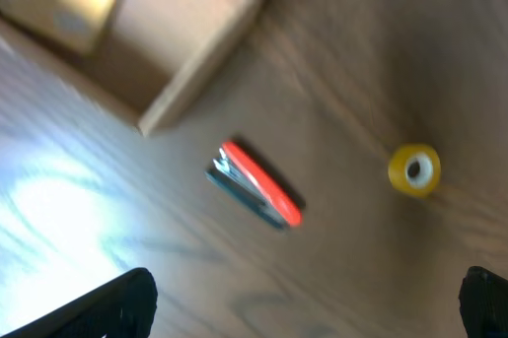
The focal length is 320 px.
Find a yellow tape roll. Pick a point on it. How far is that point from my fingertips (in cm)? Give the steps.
Where the fingertips would meet: pixel (302, 293), depth ≈ 9.5 cm
Yellow tape roll: pixel (414, 164), depth ≈ 36.1 cm
Ahead = object depth - fingertip depth = 36.1 - 9.5 = 26.6 cm
Right of the fingertips ≈ 12.7 cm
Down from the fingertips ≈ -4.8 cm
Straight-line distance = sqrt(ahead^2 + right^2 + down^2) = sqrt(26.6^2 + 12.7^2 + (-4.8)^2) = 29.9 cm
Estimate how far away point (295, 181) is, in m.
0.332
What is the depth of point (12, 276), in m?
0.275
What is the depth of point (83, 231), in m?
0.285
